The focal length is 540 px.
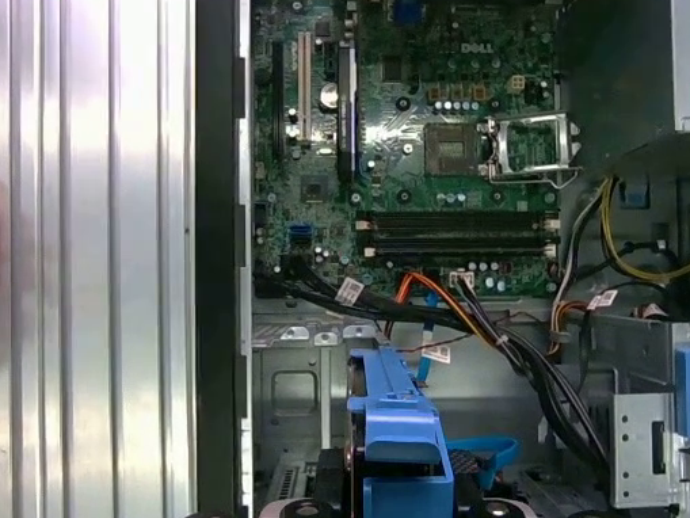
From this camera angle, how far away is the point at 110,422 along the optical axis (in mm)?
435

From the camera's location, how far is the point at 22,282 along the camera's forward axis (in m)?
0.439

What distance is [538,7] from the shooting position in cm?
43.6

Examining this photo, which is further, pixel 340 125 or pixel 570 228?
pixel 570 228

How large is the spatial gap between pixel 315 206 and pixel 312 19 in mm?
151

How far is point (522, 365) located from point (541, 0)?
0.261 metres

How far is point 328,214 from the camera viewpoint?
428mm

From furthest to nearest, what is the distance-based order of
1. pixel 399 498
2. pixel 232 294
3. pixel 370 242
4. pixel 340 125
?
pixel 370 242 > pixel 340 125 > pixel 232 294 > pixel 399 498

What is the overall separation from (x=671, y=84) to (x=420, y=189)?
18.7 cm

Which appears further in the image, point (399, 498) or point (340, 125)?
point (340, 125)

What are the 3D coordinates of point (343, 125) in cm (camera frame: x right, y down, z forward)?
(-0.1, -9.2, 37.1)

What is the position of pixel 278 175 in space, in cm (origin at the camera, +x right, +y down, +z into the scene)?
(-5.2, -6.6, 42.8)

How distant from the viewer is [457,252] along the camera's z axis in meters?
0.421

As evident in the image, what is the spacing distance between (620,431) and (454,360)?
0.173 m

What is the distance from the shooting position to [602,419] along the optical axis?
35.5 cm

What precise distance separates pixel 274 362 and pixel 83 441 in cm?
16.7

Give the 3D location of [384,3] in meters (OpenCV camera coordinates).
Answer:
(0.032, -0.204, 0.430)

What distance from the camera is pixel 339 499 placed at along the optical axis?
119mm

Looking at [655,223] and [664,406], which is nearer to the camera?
[664,406]

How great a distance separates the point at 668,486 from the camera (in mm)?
280

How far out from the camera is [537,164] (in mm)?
431

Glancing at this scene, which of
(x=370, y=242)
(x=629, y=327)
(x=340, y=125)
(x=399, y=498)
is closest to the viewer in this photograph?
(x=399, y=498)

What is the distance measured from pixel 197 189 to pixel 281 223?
0.158 meters
